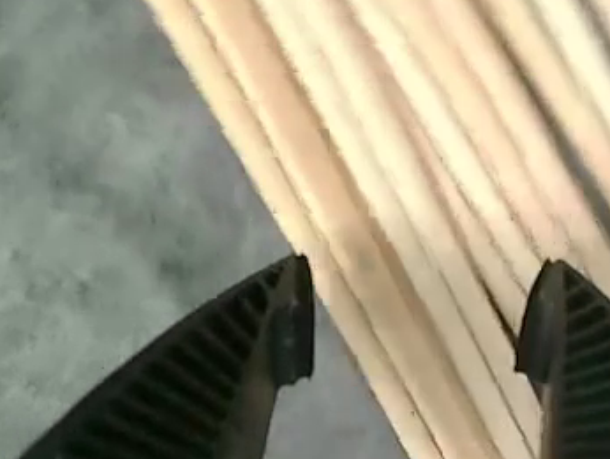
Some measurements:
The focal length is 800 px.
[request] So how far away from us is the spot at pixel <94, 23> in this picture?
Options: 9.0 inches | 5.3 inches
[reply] 5.3 inches
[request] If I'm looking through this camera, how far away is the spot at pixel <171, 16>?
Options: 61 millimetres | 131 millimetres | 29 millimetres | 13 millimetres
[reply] 131 millimetres
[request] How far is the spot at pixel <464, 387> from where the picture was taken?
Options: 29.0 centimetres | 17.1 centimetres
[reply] 17.1 centimetres
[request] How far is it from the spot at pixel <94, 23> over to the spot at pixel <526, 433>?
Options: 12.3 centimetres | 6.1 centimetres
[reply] 12.3 centimetres
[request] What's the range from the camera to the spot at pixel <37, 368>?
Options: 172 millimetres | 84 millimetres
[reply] 172 millimetres
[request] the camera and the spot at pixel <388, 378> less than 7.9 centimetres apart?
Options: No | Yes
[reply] No
